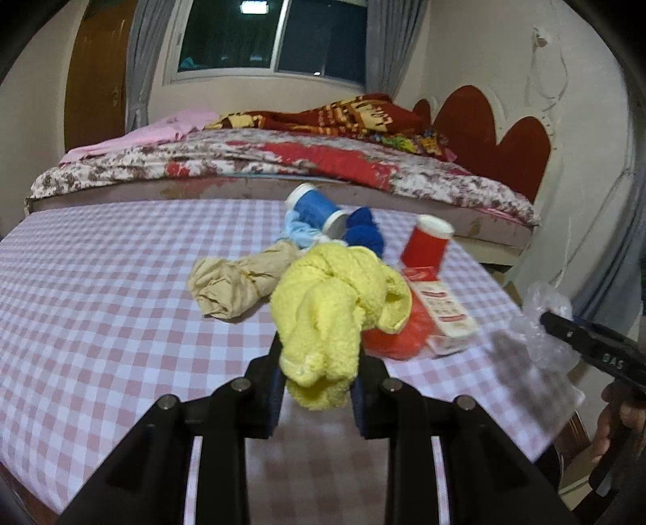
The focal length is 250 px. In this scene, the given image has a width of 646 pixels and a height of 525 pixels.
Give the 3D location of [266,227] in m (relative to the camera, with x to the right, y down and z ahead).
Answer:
(-0.077, -0.074, 0.380)

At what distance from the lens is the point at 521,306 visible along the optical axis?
738 mm

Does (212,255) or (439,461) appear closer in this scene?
(439,461)

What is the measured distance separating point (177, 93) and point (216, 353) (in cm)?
207.3

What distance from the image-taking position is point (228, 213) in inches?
16.16

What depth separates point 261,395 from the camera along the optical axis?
74 millimetres

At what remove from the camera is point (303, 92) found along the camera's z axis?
1517mm

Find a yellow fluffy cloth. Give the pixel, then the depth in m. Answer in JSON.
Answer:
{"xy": [331, 307], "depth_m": 0.103}

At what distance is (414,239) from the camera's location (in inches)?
11.70

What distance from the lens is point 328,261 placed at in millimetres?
123

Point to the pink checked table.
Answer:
(101, 291)

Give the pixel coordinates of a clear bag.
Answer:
(544, 351)

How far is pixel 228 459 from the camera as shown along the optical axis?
46 mm

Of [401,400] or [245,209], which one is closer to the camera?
[401,400]

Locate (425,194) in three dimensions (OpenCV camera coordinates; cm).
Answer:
(29.0, -21.4, 58.3)

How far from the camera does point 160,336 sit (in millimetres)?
191

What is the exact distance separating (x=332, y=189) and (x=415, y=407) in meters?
0.532

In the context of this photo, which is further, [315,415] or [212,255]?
[212,255]

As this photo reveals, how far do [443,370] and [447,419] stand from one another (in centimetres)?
16.9

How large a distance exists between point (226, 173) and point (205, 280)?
357mm
